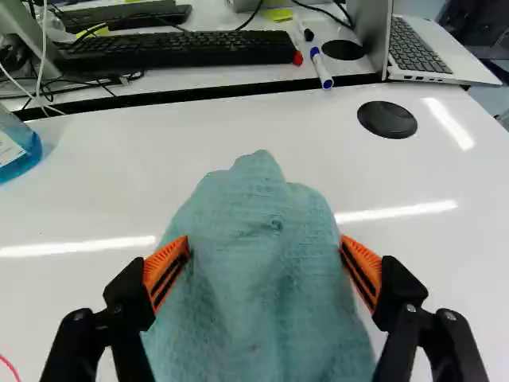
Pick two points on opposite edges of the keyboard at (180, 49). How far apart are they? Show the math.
Real span ~ 43.4 cm
Edges: (62, 55), (294, 44)
Apparent span = sqrt((294 - 62)**2 + (55 - 44)**2) = 232 px
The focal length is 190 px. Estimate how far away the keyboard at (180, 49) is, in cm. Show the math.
Distance = focal length * real span / apparent span = 190 * 43.4 / 232 = 35.5 cm
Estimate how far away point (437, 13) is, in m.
1.425
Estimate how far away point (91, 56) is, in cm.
33.0
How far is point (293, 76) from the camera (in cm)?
35.3
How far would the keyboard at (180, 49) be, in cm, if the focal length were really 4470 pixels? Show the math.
Distance = focal length * real span / apparent span = 4470 * 43.4 / 232 = 836.2 cm
